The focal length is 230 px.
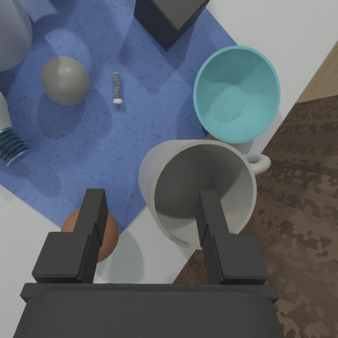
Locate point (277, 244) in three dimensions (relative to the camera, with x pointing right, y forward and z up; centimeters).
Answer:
(25.2, 55.0, -17.8)

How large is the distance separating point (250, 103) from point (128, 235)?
209mm

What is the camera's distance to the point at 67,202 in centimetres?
24.0

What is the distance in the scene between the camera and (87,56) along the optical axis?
22.7 centimetres

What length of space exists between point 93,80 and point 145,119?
0.217 ft

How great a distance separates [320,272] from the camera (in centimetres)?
43.9

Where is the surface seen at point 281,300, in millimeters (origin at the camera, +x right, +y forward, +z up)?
(223, 466, -261)

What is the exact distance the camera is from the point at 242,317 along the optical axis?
0.271 ft

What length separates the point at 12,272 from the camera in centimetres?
23.8

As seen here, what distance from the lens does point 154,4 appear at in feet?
0.632

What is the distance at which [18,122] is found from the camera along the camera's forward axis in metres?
0.220

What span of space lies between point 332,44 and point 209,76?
0.173 m

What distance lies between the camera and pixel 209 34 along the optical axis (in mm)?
254

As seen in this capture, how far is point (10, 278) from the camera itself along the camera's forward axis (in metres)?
0.238

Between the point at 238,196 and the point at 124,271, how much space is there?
0.164 meters

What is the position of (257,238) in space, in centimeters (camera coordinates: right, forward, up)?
(23.0, 60.9, -18.2)
